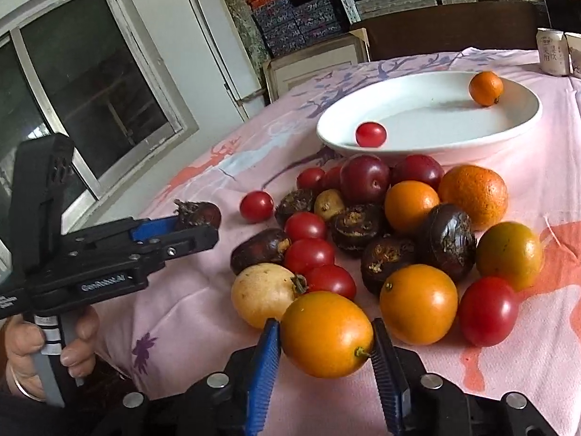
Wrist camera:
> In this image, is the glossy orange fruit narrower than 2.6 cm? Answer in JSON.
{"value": false}
